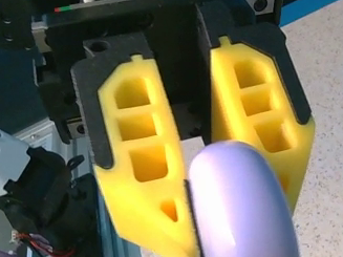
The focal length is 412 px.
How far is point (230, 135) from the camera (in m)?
0.13
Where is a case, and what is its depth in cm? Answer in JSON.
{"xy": [246, 231], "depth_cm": 9.3}
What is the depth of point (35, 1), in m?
0.21
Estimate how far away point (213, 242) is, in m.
0.10
